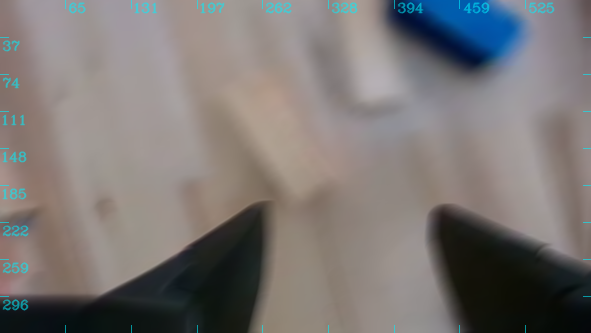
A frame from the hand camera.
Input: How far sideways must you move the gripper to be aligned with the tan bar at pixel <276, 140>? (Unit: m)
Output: Just about 0.035 m left.
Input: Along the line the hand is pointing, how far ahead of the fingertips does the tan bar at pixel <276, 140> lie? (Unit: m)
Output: It's 0.107 m.
